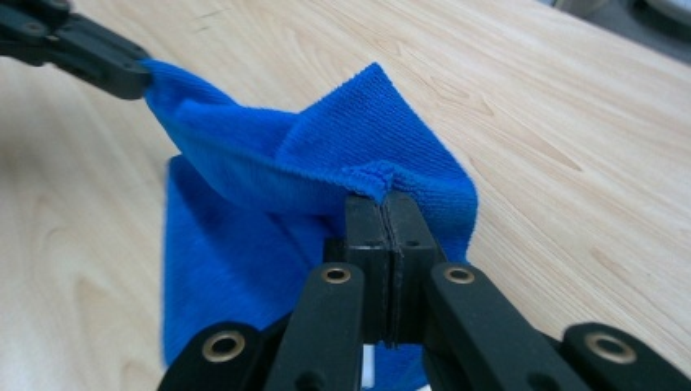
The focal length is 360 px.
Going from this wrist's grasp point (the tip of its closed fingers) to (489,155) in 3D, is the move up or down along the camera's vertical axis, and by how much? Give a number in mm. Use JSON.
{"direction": "up", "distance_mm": 34}

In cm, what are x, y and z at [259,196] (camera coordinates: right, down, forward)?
(-4.0, 0.1, 16.9)

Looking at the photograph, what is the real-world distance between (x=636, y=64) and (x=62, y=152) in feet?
1.527

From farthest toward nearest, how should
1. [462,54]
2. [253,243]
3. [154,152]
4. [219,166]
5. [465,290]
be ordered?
1. [462,54]
2. [154,152]
3. [253,243]
4. [219,166]
5. [465,290]

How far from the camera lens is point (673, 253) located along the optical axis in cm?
20.5

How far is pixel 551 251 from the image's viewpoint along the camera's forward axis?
204 mm

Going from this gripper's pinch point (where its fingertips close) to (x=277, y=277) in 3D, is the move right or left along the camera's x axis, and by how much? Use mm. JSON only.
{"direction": "left", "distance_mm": 44}

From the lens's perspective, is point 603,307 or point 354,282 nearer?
point 354,282

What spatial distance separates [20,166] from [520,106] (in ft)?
1.175

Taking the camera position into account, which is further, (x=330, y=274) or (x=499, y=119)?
(x=499, y=119)

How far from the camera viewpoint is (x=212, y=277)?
18.7 cm

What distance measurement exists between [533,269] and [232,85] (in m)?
0.251

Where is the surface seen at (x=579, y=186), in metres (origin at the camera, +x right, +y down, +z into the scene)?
(0.154, -0.006, 0.231)

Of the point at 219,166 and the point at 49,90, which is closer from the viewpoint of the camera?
the point at 219,166

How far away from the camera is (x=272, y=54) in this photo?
1.015ft

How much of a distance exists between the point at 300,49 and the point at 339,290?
291 millimetres

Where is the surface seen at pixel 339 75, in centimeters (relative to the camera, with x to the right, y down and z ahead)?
(-0.4, -9.9, 29.4)

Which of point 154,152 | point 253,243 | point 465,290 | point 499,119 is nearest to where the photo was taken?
point 465,290

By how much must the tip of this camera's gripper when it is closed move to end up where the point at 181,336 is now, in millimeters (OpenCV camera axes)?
(-88, 62, 59)

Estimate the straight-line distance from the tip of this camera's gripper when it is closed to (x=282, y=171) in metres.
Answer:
0.054

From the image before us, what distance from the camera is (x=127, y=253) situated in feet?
0.649

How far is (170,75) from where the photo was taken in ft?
0.601

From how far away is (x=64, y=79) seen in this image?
28.6cm

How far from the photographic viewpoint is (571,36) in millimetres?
336

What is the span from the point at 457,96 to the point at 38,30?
25.8 centimetres

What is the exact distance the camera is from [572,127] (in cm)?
26.3

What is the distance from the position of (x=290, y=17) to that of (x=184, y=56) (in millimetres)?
109
